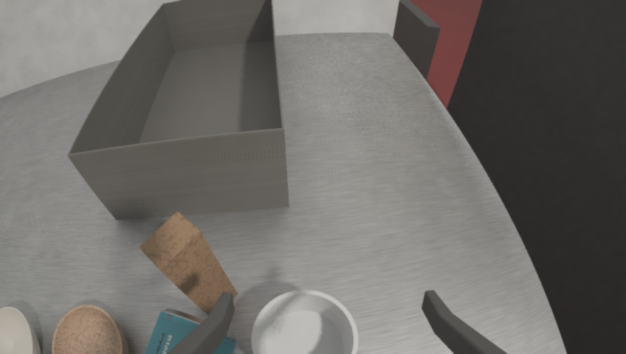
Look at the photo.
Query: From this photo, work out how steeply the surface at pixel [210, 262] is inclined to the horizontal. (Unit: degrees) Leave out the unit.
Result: 90
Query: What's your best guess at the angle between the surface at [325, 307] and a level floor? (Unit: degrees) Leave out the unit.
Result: 86
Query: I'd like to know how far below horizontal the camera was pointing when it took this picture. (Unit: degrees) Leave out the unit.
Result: 51
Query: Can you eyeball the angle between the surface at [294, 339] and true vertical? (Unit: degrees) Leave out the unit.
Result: 90
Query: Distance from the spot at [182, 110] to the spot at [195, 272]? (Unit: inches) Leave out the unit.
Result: 12
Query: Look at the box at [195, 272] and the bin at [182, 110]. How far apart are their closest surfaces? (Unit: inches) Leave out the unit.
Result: 3
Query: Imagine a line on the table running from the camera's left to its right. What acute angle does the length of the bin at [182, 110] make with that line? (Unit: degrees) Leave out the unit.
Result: 82
